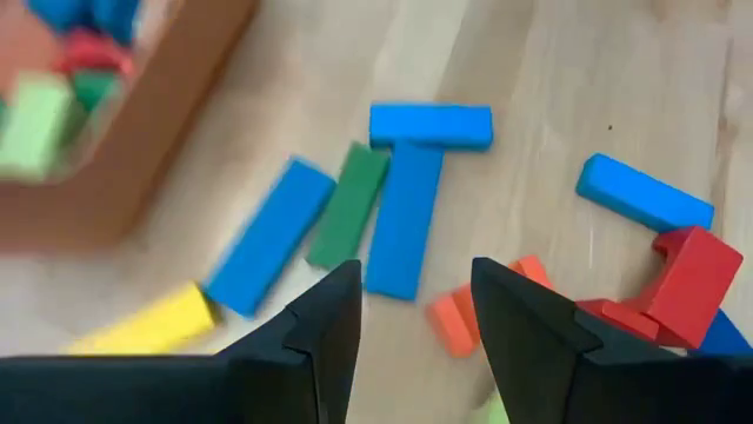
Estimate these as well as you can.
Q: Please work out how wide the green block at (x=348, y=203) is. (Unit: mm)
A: 25
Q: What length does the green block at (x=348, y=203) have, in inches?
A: 3.0
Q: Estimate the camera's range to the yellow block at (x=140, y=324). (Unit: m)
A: 0.197
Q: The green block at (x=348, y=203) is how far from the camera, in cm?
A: 22.0
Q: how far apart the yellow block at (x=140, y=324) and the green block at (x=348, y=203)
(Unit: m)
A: 0.127
